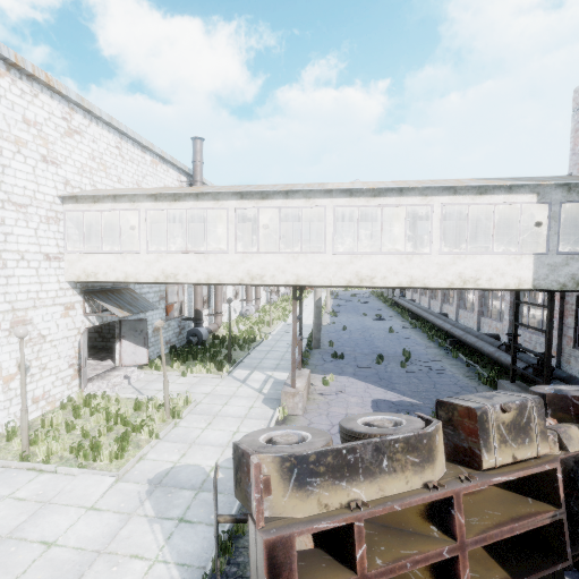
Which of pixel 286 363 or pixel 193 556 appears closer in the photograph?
pixel 193 556

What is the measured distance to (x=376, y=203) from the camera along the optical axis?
11.3 metres

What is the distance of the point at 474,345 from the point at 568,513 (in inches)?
600

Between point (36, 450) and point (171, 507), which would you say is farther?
point (36, 450)

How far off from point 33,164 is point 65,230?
92.5 inches

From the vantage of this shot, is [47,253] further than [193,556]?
Yes

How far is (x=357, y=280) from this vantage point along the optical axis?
11.6 meters

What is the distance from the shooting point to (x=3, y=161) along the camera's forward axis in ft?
34.2

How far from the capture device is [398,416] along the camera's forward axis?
585 centimetres

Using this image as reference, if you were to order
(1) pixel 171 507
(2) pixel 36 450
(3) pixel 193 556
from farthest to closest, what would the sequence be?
(2) pixel 36 450, (1) pixel 171 507, (3) pixel 193 556

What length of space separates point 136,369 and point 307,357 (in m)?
8.90

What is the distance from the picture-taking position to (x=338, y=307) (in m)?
46.4

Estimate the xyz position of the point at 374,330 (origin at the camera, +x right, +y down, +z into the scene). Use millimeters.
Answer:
(6894, 3345, 29914)

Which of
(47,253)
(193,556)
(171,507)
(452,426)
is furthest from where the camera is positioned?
(47,253)

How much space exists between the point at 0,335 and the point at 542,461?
13.3 metres

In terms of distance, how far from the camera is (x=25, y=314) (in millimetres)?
11268

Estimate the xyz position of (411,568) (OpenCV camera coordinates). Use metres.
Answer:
(1.44, 3.29, 4.33)

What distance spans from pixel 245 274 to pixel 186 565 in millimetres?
7888

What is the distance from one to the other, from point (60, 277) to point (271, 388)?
9095mm

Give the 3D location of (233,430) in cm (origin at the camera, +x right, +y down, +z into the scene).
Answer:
(-174, 438, 1122)

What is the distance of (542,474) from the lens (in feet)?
18.4

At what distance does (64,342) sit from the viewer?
12.9m

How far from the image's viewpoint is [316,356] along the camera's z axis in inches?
819
